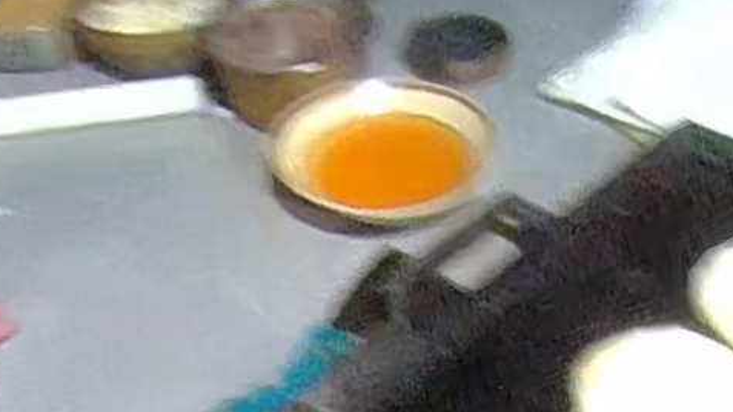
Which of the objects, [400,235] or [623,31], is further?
[623,31]

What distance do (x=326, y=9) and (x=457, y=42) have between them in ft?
0.39

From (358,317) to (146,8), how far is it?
40.9 cm

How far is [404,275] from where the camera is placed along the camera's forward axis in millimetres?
558

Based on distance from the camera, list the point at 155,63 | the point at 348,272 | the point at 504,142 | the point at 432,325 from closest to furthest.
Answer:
the point at 432,325, the point at 348,272, the point at 504,142, the point at 155,63

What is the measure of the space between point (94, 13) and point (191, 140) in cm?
19.2

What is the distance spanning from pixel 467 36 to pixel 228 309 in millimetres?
342

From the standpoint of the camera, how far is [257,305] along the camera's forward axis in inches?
22.95

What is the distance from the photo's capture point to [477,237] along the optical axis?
22.96 inches

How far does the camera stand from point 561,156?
69.0cm

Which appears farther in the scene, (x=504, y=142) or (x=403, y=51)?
(x=403, y=51)

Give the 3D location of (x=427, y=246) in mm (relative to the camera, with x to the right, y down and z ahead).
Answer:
(42, 28, 586)

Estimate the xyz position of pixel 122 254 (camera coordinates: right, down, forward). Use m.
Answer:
(-0.176, 0.035, 0.636)

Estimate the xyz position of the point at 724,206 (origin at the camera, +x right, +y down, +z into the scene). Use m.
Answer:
(0.252, 0.000, 0.586)

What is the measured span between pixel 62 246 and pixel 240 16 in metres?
0.24

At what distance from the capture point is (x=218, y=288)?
60.5cm

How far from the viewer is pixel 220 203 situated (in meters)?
0.65

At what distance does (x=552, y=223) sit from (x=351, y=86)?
0.663 feet

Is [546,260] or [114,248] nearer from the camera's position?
[546,260]

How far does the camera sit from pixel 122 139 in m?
0.71

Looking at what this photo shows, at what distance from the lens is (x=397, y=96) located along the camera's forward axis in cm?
66.1

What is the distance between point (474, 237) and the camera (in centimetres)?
58.5

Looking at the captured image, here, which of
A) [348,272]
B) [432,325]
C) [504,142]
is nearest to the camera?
[432,325]
